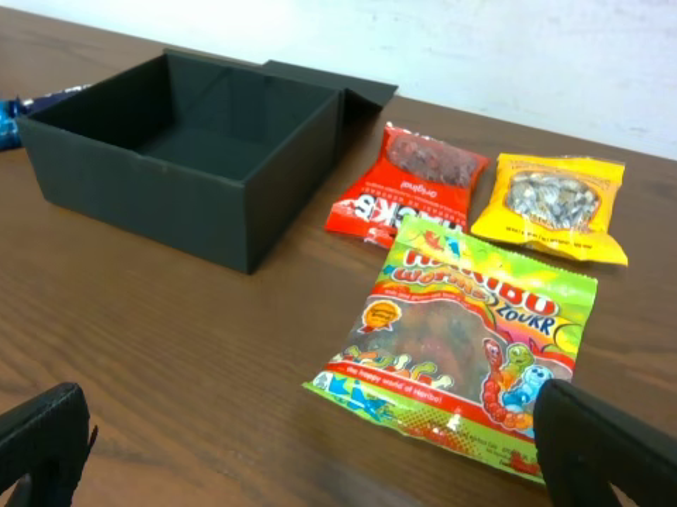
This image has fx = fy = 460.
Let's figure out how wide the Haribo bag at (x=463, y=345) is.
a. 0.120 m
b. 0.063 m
a
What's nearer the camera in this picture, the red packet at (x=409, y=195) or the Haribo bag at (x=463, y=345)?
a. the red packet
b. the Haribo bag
b
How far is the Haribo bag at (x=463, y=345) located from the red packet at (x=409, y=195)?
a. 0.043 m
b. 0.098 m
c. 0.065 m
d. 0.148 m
d
